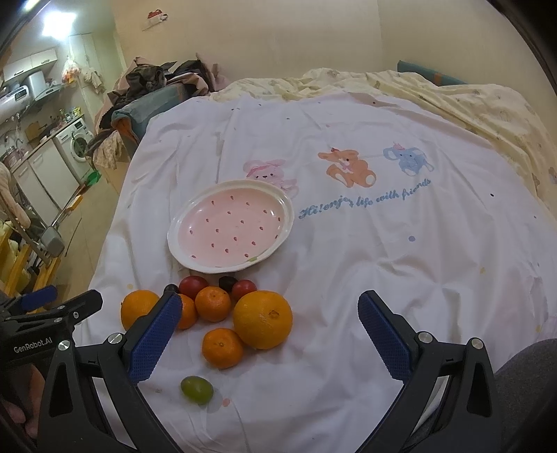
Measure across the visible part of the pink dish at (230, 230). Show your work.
Actual size ≈ 19.6 cm
Opposite edges: (173, 255), (289, 198)
Apparent size = √((289 − 173)² + (255 − 198)²) = 129 px
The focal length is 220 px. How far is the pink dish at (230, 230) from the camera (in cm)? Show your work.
Distance = focal length × actual size / apparent size = 220 × 19.6 / 129 = 33.4 cm
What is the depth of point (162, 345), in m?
0.081
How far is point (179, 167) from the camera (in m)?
0.468
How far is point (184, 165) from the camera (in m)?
0.472
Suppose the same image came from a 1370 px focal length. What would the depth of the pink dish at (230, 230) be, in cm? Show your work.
Distance = focal length × actual size / apparent size = 1370 × 19.6 / 129 = 208.2 cm
